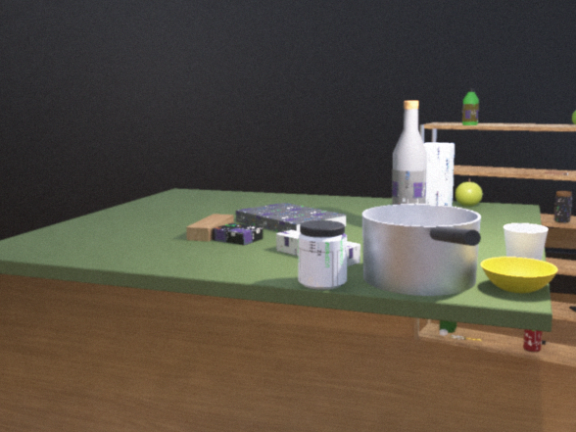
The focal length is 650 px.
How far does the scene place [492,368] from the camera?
2.74 meters

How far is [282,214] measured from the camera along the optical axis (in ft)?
5.23

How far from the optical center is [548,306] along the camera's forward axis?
999mm

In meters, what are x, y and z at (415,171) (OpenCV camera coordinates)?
(0.280, -0.097, 1.427)

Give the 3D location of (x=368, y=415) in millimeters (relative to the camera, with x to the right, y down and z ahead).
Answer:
(293, 724, 2367)

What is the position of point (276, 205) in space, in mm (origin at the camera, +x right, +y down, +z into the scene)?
(-30, -28, 1715)

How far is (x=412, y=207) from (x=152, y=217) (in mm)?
770

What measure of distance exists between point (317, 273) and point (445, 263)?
8.15 inches

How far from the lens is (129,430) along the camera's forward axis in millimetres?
2285

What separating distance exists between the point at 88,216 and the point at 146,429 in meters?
0.93

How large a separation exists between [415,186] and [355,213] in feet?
1.10

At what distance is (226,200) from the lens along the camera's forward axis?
77.54 inches

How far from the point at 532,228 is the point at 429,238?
27.4 cm

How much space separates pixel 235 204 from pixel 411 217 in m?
0.78

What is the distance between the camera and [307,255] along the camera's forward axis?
1086 millimetres

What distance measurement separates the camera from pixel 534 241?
1137 millimetres

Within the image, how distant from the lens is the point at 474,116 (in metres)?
2.80

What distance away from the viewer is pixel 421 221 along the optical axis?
1226mm
